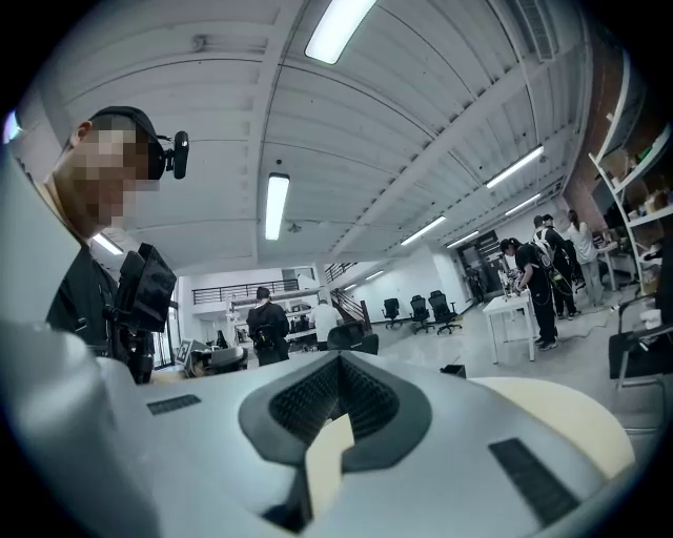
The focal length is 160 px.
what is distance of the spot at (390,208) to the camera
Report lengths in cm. I'd say 285 cm.
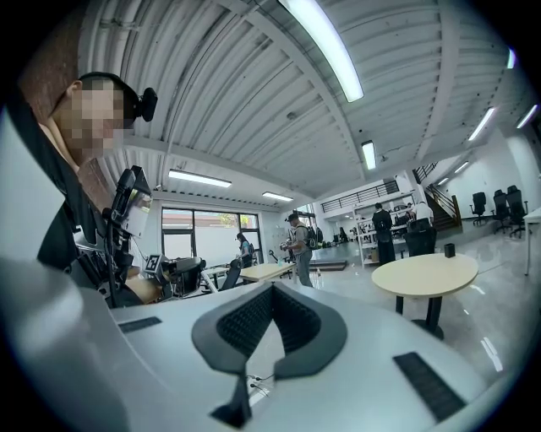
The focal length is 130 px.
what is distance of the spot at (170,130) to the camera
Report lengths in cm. I'd say 127 cm.
